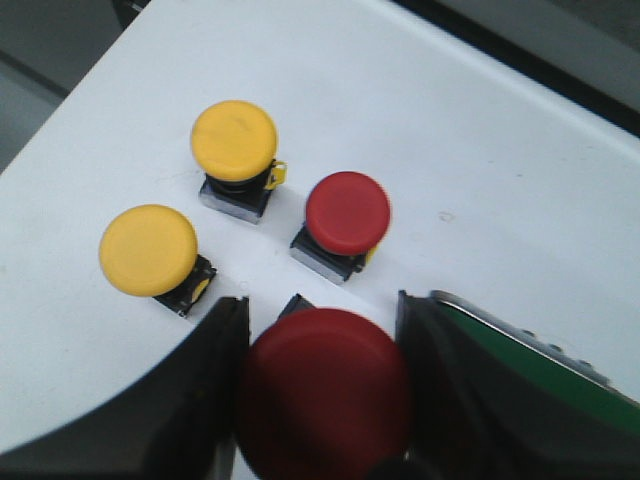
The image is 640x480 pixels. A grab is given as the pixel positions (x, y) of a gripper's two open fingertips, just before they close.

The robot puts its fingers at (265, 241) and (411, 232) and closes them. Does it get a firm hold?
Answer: Yes

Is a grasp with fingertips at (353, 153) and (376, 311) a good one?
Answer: Yes

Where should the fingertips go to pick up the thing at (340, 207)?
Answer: [[284, 200], [393, 259]]

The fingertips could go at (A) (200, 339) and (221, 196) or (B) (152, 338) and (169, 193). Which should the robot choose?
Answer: B

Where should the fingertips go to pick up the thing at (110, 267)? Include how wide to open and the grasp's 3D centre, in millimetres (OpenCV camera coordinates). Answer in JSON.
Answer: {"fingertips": [[107, 311], [213, 218]], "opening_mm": 61, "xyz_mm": [-73, 21, 226]}

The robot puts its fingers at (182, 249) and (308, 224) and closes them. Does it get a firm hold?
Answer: No

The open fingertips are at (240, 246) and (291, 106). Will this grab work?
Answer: Yes

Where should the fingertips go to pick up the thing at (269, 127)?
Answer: [[174, 170], [297, 157]]

